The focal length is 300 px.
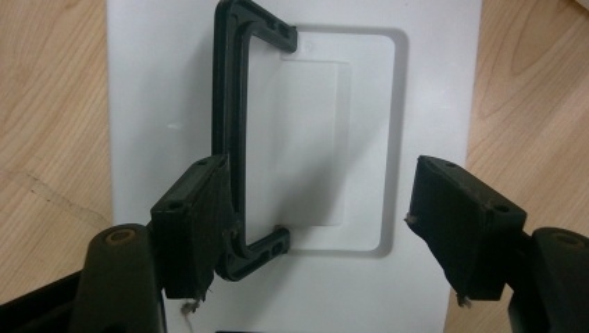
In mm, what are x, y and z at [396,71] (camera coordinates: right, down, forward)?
(49, -46, 145)

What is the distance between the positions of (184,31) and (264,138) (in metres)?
0.063

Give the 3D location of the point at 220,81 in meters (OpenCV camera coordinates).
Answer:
(-0.026, -0.030, 0.104)

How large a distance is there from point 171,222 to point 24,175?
17.5 centimetres

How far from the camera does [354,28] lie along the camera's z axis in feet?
0.468

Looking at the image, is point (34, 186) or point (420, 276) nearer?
point (420, 276)

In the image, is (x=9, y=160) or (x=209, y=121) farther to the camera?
(x=9, y=160)

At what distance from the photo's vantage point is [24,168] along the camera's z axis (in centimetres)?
17.9

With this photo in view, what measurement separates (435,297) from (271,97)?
0.133 m

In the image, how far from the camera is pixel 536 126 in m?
0.168

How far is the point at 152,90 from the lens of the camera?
0.473 feet

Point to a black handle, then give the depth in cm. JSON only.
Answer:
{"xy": [232, 104], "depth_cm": 10.8}

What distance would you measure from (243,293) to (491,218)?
0.128 m

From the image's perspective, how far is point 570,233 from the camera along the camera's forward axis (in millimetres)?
67

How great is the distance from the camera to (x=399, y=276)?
0.512 ft

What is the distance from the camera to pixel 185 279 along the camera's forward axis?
71 mm

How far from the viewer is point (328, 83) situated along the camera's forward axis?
0.478 ft

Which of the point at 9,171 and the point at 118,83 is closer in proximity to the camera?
the point at 118,83
